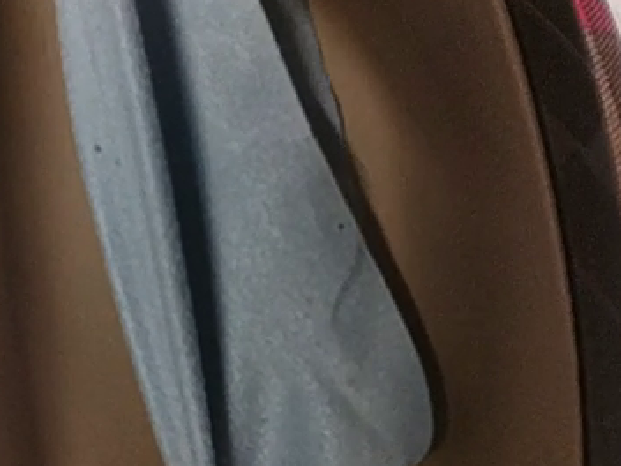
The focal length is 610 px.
The distance from the camera to pixel x=408, y=410 is ten centimetres.
The real-world distance between pixel x=200, y=117 and pixel x=112, y=62 is approximately two centimetres.
Taking depth into account, pixel x=408, y=410 and pixel x=214, y=96 are seven centimetres apart.
distance from pixel x=299, y=362 to pixel x=239, y=172 is roughly three centimetres
